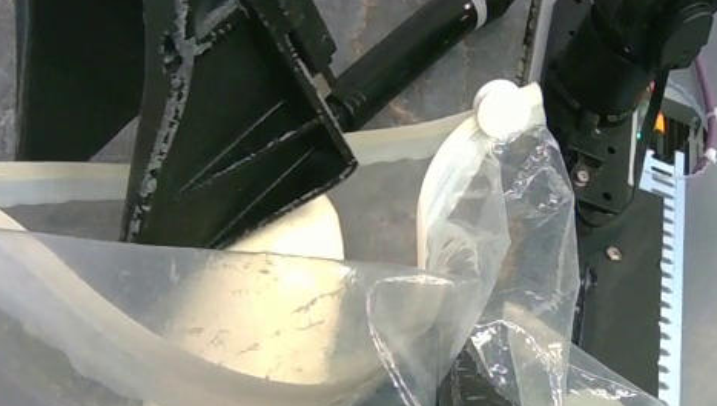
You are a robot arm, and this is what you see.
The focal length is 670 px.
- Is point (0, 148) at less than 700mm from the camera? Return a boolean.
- True
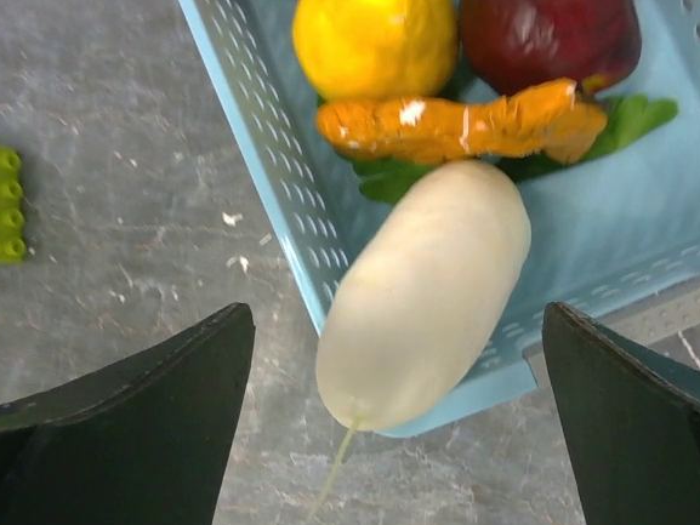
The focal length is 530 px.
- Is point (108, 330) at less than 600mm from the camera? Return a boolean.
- True
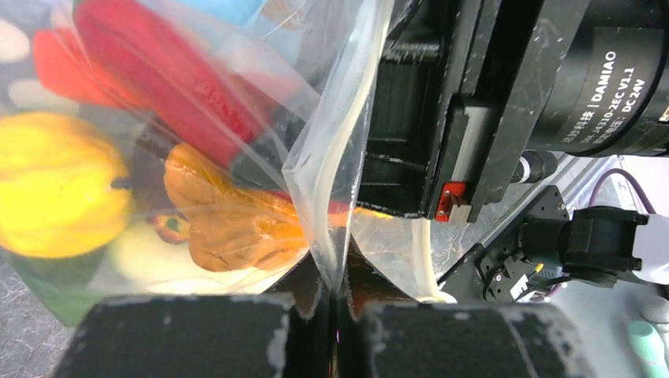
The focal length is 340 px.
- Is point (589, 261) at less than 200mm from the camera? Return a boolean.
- False
